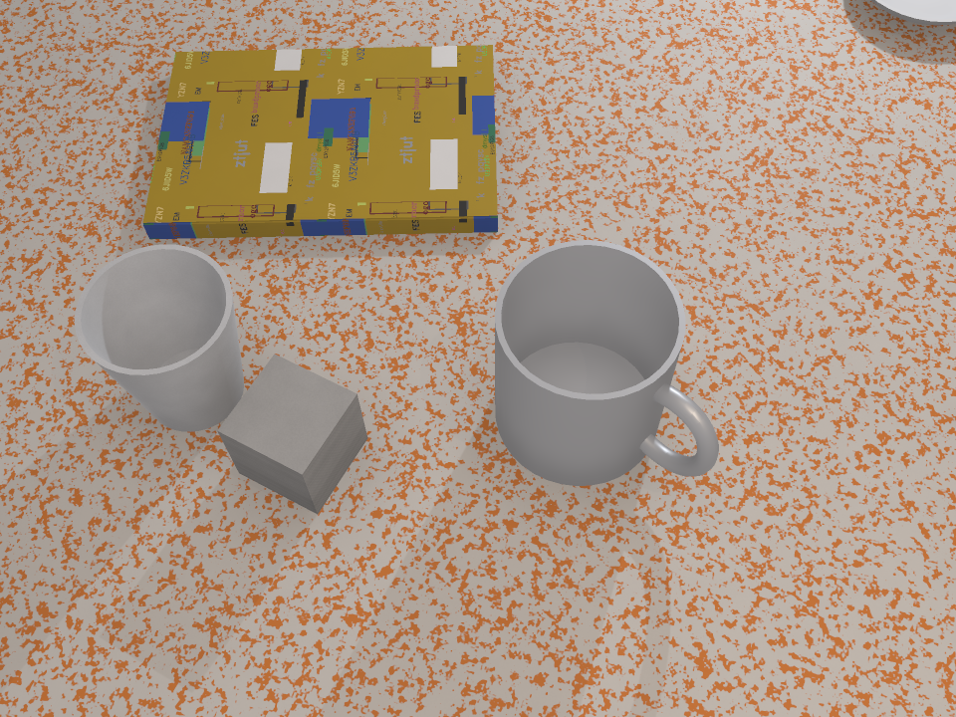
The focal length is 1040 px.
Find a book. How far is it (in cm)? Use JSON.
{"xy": [327, 143], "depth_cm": 64.3}
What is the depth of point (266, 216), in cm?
61.5
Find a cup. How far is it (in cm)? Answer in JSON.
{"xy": [163, 329], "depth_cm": 56.2}
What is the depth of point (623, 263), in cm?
50.7
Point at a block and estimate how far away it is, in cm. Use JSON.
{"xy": [295, 432], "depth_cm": 50.3}
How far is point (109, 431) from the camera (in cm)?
56.0
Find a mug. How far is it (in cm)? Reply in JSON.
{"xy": [592, 347], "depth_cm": 57.7}
